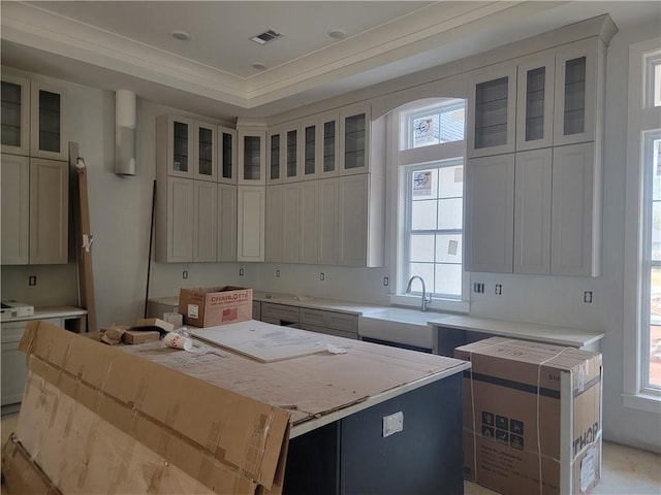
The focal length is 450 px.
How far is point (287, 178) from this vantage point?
5371 millimetres

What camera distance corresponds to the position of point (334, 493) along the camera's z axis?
5.20ft

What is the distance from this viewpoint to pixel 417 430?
1931 mm

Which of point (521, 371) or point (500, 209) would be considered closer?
point (521, 371)

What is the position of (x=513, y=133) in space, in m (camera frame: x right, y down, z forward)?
(1.44, -0.89, 3.49)

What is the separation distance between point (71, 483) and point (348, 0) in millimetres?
3480

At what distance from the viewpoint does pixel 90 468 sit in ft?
6.07

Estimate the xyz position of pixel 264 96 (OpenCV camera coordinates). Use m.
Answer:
(-0.74, -1.72, 5.06)

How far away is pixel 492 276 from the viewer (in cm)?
387

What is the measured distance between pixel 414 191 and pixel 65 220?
339cm

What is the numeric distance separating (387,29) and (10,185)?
3.50 meters

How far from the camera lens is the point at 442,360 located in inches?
86.0

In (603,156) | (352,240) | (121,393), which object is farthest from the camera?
(352,240)

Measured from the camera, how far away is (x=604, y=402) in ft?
11.0

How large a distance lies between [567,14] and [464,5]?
72 centimetres

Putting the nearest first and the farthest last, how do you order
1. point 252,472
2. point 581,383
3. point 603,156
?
point 252,472 < point 581,383 < point 603,156

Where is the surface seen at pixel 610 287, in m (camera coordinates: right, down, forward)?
(2.08, 0.29, 3.30)

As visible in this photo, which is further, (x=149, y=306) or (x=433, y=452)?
(x=149, y=306)

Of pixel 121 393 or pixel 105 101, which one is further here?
pixel 105 101

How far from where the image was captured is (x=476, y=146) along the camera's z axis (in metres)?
3.71

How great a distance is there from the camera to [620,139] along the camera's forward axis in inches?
129

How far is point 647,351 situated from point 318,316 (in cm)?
278

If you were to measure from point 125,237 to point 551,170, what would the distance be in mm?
4265
